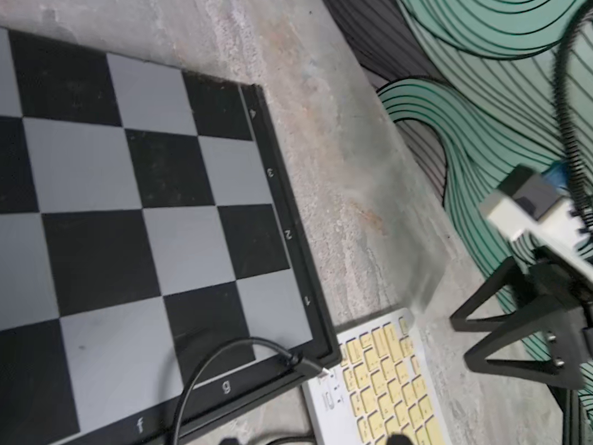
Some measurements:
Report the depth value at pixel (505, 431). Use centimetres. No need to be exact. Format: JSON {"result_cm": 40}
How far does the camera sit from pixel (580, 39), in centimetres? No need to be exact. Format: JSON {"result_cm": 40}
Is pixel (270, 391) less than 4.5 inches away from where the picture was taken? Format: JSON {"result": false}
